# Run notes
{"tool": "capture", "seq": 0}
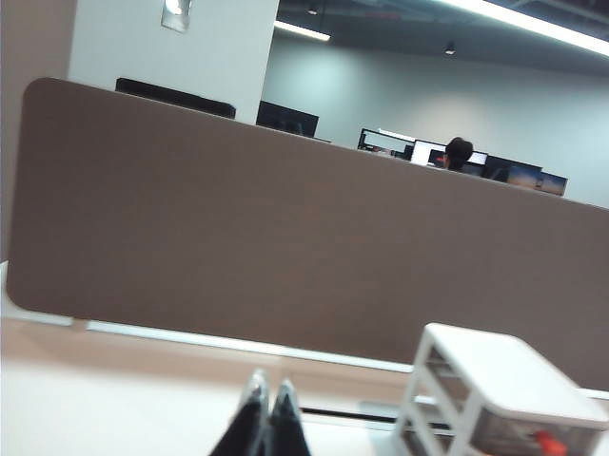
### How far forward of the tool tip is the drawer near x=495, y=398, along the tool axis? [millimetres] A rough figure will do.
In the gripper's forward direction, the gap from the tips to the drawer near x=495, y=398 measures 208 mm.

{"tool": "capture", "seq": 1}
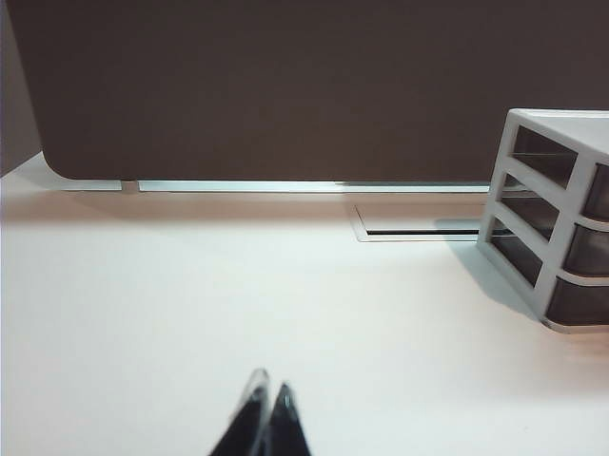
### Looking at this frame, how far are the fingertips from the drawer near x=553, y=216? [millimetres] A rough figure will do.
Straight-line range from the fingertips to the drawer near x=553, y=216: 370 mm.

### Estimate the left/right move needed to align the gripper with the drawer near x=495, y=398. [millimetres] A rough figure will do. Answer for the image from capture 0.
Laterally, the drawer near x=495, y=398 lies away from the gripper tips by 173 mm right.

